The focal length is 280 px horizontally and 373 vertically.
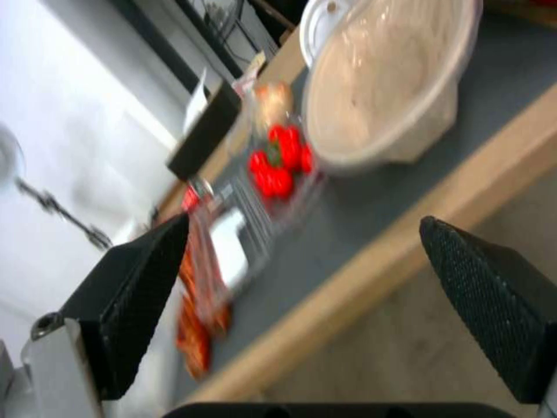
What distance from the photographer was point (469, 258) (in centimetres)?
8.8

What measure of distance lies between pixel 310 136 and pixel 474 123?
12.9 cm

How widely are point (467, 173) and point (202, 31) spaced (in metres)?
1.350

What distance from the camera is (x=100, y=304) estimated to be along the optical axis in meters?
0.073

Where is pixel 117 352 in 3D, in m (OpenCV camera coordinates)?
(-0.043, 0.028, 0.074)

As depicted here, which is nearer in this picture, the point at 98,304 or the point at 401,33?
the point at 98,304

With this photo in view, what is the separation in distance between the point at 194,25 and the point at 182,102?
1.595 ft

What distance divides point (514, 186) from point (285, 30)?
108.91 inches

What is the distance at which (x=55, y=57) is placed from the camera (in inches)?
29.23

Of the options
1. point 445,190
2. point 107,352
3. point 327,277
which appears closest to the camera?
point 107,352

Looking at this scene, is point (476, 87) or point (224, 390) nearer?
point (476, 87)

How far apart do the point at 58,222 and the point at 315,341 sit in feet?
3.631

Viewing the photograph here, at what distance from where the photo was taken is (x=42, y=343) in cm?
6.4

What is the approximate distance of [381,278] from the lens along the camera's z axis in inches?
8.55

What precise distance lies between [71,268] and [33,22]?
0.689 meters

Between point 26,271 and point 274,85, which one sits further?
point 26,271

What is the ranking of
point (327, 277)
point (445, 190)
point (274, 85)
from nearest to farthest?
1. point (445, 190)
2. point (327, 277)
3. point (274, 85)

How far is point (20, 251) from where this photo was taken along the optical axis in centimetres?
103.8

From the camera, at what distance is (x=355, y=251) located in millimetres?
244

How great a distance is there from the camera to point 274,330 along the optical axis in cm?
27.5

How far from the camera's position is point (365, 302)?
0.227 meters

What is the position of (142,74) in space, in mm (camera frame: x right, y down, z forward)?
(-423, -314, 863)

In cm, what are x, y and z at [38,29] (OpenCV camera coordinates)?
(-61.4, -34.7, 71.0)
